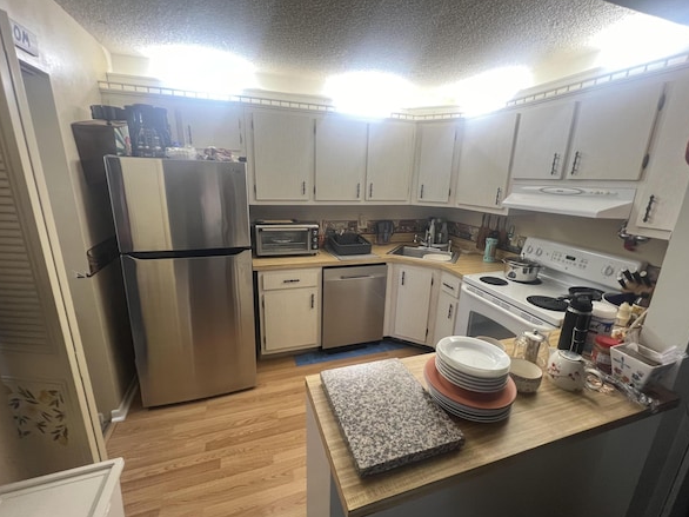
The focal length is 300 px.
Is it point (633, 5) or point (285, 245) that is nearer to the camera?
point (633, 5)

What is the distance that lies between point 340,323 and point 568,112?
83.9 inches

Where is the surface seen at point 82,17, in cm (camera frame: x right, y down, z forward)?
(-141, -130, 162)

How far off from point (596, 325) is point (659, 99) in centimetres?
117

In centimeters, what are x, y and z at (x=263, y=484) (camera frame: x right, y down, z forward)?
(-42, 116, 153)

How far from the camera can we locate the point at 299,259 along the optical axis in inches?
95.1

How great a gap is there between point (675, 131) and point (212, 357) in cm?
281

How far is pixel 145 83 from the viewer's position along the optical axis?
217cm

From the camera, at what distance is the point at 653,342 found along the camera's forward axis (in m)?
0.94

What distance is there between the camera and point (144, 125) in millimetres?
1737

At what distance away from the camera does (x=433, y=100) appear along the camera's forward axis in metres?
2.93

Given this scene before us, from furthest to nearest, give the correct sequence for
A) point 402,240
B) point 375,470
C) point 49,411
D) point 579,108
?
1. point 402,240
2. point 579,108
3. point 49,411
4. point 375,470

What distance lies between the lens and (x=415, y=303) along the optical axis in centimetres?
259

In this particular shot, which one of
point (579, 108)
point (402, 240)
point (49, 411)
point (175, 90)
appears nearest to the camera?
point (49, 411)

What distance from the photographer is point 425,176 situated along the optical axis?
9.03 ft

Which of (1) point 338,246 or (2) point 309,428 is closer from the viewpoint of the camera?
(2) point 309,428

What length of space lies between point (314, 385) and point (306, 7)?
67.8 inches

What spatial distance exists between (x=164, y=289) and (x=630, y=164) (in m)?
2.67

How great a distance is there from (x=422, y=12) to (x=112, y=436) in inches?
115

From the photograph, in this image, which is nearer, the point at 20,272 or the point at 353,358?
the point at 20,272

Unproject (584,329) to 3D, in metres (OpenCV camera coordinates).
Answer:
(0.72, 0.21, 0.89)

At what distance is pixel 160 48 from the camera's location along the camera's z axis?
202 cm

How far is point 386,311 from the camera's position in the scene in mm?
2700
